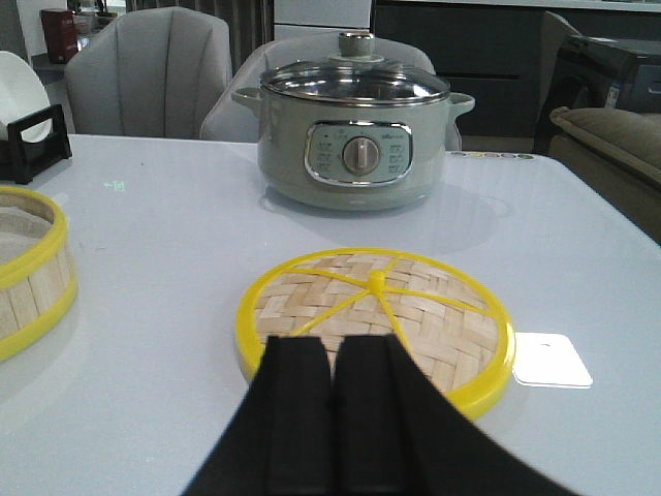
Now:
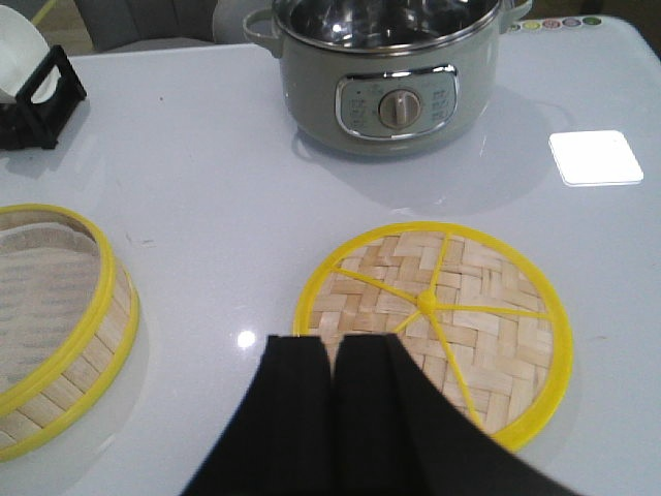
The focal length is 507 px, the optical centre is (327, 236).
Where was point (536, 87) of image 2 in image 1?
[480, 187]
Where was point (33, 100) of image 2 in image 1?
[23, 136]
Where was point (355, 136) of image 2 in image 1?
[320, 181]
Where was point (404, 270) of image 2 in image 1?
[356, 269]
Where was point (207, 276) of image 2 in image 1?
[155, 277]
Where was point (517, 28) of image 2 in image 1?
[463, 155]
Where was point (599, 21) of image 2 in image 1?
[532, 157]
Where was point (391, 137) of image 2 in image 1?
[352, 184]
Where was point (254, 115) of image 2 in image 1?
[227, 181]
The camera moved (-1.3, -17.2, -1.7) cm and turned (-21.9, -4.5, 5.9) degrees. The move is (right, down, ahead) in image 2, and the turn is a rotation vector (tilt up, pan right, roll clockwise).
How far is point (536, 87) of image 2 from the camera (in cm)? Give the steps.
Same point in image 1: (480, 187)
Lens distortion: small
With the camera's turn undone = (480, 187) rotated by (21.9, 4.5, -5.9) degrees = (530, -53)
Disparity in y = -53 - 87 = -140 px
Pixels from centre = -53 - 236 = -289 px
Depth = (focal length × move down - pixels from centre × move ahead) / disparity = (507 × (-17.2) - (-289) × (-1.7)) / (-140) = (-8720.4 - 491.3) / (-140) = -9211.7 / (-140) = 65.8 cm
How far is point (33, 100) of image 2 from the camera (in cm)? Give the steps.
Same point in image 1: (23, 136)
Lens distortion: small
With the camera's turn undone = (23, 136) rotated by (21.9, 4.5, -5.9) degrees = (15, -46)
Disparity in y = -46 - 100 = -146 px
Pixels from centre = -46 - 236 = -282 px
Depth = (focal length × move down - pixels from centre × move ahead) / disparity = (507 × (-17.2) - (-282) × (-1.7)) / (-146) = (-8720.4 - 479.4) / (-146) = -9199.8 / (-146) = 63.0 cm
